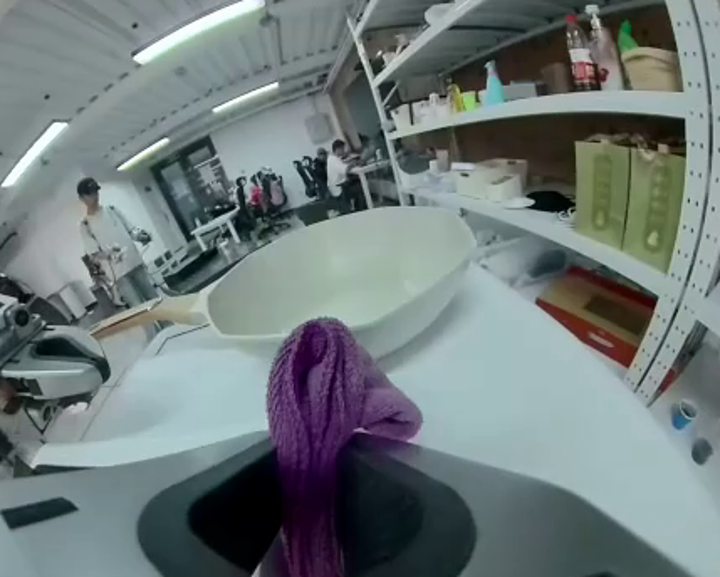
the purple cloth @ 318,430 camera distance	80 mm
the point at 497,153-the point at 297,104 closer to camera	the point at 497,153
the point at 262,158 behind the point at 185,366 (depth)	4451 mm
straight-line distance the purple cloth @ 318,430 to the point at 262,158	5783 mm
